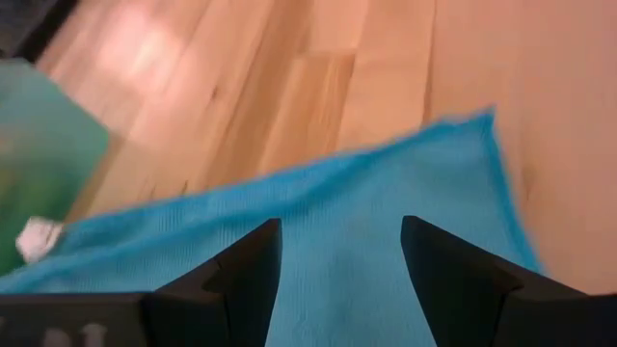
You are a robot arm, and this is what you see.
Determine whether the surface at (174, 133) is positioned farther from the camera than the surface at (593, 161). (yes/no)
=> Yes.
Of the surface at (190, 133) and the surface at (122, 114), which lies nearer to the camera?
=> That's the surface at (190, 133).
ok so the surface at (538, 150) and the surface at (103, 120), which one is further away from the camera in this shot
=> I think the surface at (103, 120).
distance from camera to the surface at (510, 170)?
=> Its depth is about 13.8 centimetres.
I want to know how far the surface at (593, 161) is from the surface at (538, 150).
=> roughly 1.9 centimetres
